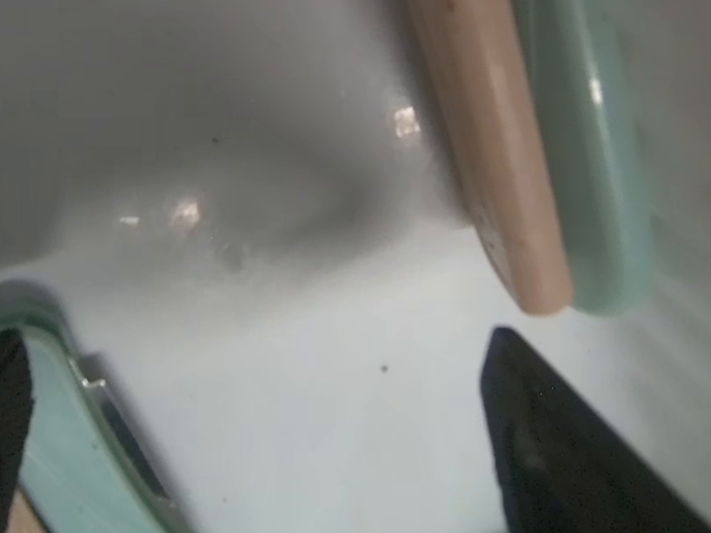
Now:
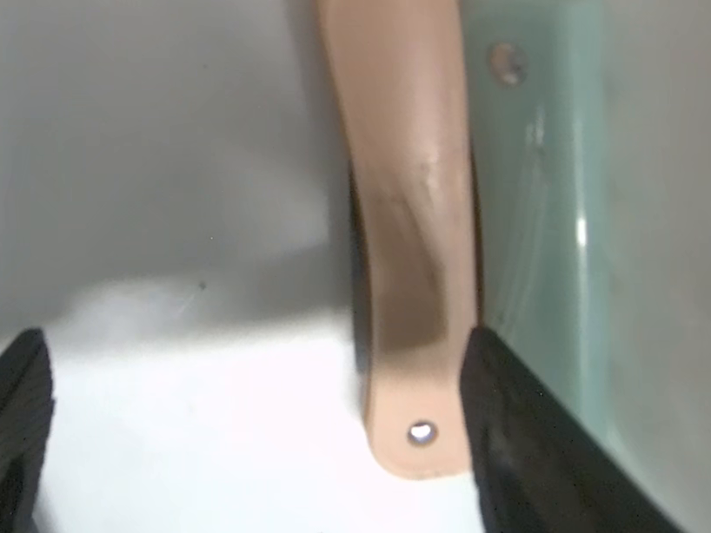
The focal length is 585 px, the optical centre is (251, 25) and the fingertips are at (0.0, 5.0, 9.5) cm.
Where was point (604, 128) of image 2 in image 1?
out of view
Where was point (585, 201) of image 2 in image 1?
out of view
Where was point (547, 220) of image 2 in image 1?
out of view
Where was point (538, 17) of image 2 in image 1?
out of view
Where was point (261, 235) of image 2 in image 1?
[274, 67]
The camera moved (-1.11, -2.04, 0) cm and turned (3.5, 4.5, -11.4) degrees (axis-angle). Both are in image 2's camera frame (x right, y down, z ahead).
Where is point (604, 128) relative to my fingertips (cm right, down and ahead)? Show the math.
Match in image 1: out of view, so can't triangulate
Depth ≈ 9.4 cm
Right of the camera = (x - centre x) · depth / focal length = (604 - 251) · 9.4 / 585 = 5.7 cm
Down from the camera = (y - centre y) · depth / focal length = (128 - 25) · 9.4 / 585 = 1.7 cm
From the fingertips = (right, down, depth) - fingertips = (5.7, 1.7, 9.4) - (0.0, 5.0, 9.5) = (5.7, -3.3, -0.1) cm
Between the fingers? no
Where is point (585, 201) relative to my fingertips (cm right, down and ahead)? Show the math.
Match in image 1: out of view, so can't triangulate
Depth ≈ 9.2 cm
Right of the camera ≈ 5.3 cm
Down from the camera ≈ 2.6 cm
From the fingertips = (right, down, depth) - fingertips = (5.3, 2.6, 9.2) - (0.0, 5.0, 9.5) = (5.3, -2.4, -0.3) cm
Between the fingers? no
